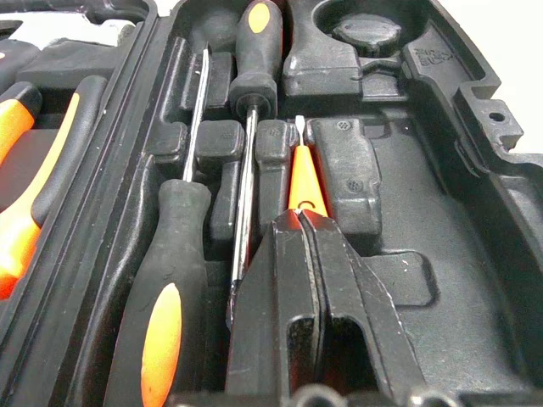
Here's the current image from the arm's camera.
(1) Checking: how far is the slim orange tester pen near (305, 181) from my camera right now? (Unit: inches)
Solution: Close to 4.4 in.
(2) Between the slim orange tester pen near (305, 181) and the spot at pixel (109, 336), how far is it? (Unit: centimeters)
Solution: It comes to 7.4 cm.
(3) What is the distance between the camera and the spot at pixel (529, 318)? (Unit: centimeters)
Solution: Around 9.1 cm.
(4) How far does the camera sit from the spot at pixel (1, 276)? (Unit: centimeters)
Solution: 9.7 cm, roughly.
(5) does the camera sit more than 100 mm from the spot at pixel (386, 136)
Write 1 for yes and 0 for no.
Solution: 1
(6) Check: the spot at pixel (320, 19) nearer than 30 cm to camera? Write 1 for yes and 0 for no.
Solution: 1
